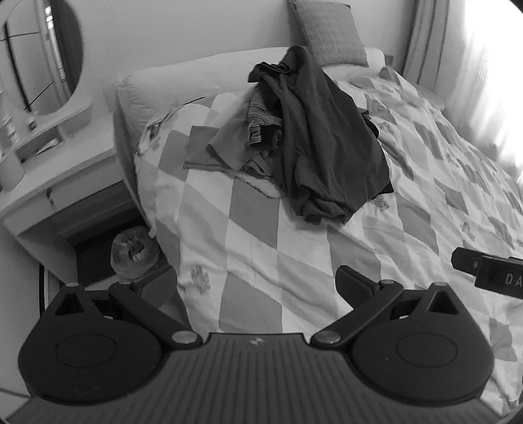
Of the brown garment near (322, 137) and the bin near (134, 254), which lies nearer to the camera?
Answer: Looks like the brown garment.
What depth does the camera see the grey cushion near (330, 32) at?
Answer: Around 894 millimetres.
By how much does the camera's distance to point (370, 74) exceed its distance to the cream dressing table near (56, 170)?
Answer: Close to 451 millimetres.
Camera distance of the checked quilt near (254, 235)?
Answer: About 551 millimetres from the camera.
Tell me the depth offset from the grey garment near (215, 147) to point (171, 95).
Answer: Point (171, 95) sits 197 millimetres further back.
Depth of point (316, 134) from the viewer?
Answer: Somewhere near 535 millimetres.
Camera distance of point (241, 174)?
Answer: 598 millimetres.
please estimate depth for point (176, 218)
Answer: It's 550 millimetres away.
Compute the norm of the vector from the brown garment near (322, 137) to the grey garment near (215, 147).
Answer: Straight line: 257 millimetres.
